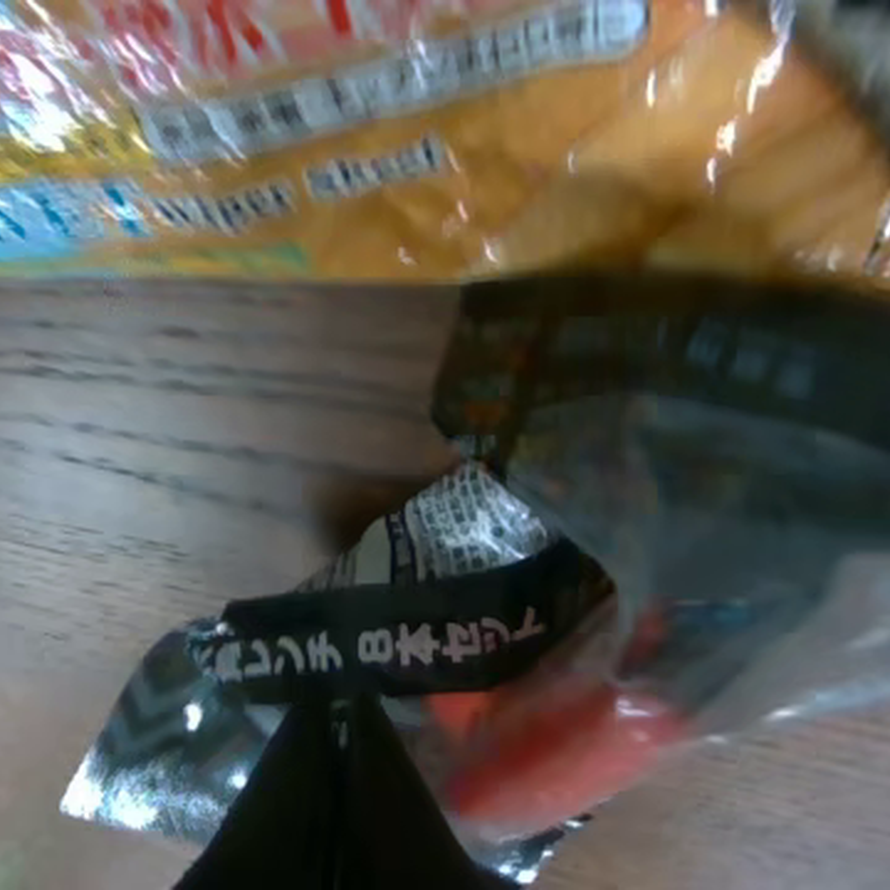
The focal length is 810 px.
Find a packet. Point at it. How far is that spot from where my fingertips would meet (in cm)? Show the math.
Where the fingertips would meet: pixel (331, 736), depth ≈ 9.5 cm
Packet: pixel (849, 522), depth ≈ 6.5 cm
Ahead = object depth - fingertip depth = 6.5 - 9.5 = -3.0 cm
Right of the fingertips ≈ 4.2 cm
Down from the fingertips ≈ -2.8 cm
Straight-line distance = √(ahead² + right² + down²) = √((-3.0)² + 4.2² + (-2.8)²) = 5.9 cm
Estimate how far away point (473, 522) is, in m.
0.092
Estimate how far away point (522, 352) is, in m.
0.089
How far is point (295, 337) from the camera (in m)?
0.108
